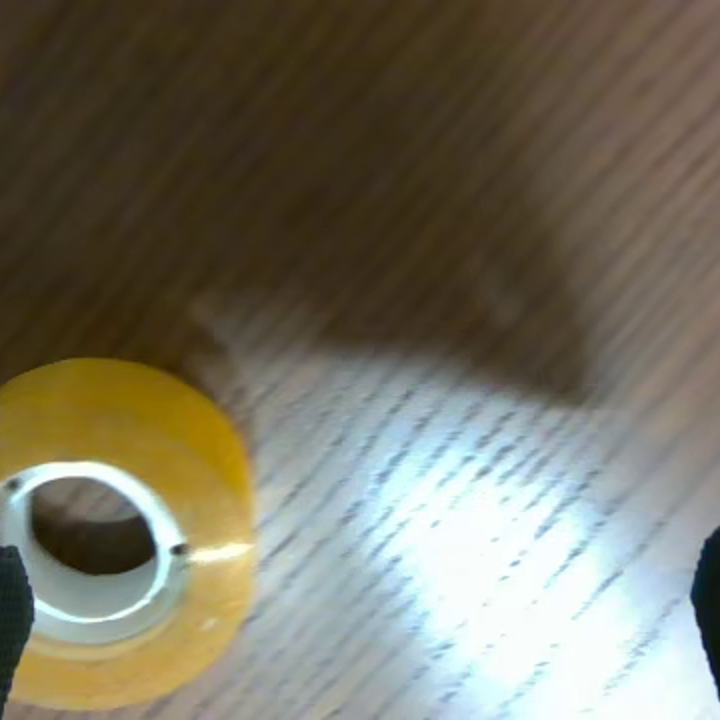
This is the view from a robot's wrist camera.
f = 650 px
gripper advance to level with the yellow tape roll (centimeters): 1.0
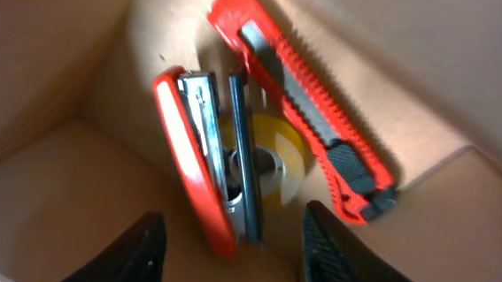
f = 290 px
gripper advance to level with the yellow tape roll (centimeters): 6.1
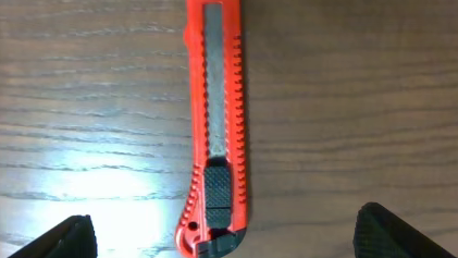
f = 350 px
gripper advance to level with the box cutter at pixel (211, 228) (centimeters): 7.0
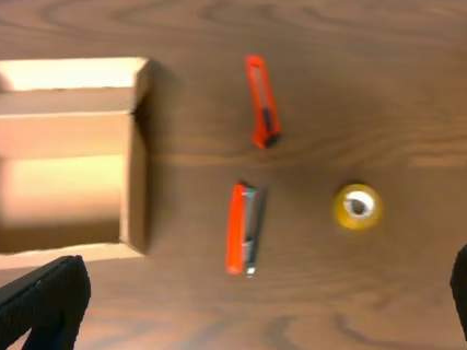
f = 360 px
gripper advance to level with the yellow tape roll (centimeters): 32.4
